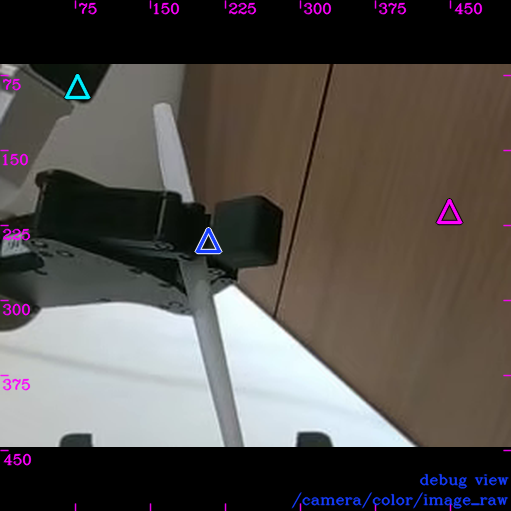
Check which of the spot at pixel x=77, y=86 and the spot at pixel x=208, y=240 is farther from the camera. the spot at pixel x=77, y=86
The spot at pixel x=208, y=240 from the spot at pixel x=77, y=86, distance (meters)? 0.152 m
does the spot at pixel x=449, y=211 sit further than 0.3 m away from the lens yes
